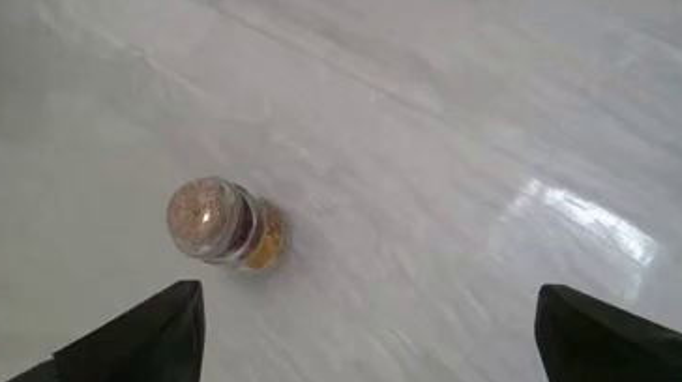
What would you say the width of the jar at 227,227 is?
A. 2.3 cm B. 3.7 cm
B. 3.7 cm
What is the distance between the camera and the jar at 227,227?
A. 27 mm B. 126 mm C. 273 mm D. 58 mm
C. 273 mm
